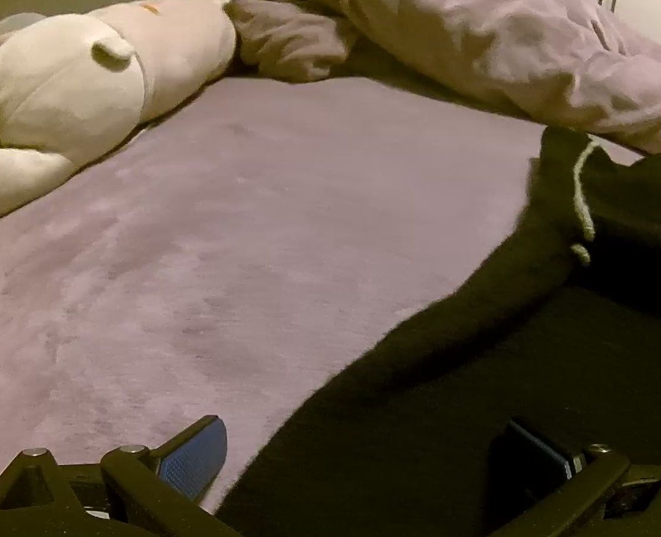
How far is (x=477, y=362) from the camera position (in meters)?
0.173

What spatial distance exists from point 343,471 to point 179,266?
5.94 inches

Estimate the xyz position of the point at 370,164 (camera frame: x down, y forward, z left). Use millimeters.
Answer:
(-86, 361, -32)

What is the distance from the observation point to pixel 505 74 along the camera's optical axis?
50.8 cm

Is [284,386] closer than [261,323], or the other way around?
[284,386]

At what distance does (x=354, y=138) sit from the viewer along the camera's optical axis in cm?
41.2

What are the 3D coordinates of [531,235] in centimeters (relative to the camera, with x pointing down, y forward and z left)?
(-1.9, 22.1, -10.6)

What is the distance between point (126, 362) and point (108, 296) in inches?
2.02

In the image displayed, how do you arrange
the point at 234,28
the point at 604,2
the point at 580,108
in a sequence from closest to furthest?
1. the point at 580,108
2. the point at 234,28
3. the point at 604,2

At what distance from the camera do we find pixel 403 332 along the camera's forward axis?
164 millimetres

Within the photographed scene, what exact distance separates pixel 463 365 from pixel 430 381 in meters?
0.018

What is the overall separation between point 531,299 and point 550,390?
0.046m

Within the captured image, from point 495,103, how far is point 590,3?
47.6 centimetres

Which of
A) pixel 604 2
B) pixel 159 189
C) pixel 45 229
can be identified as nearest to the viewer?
pixel 45 229

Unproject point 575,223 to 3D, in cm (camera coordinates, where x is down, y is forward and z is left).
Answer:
(-2.8, 22.2, -13.5)

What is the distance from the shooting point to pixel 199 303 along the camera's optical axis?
213 mm

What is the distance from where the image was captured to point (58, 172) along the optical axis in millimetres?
314

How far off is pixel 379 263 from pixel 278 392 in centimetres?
10.3

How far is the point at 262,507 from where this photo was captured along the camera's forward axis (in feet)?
0.396

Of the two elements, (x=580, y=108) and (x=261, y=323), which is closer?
(x=261, y=323)

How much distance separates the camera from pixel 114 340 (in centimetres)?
19.2

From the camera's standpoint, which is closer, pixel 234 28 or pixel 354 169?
pixel 354 169

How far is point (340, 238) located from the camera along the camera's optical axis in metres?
0.267
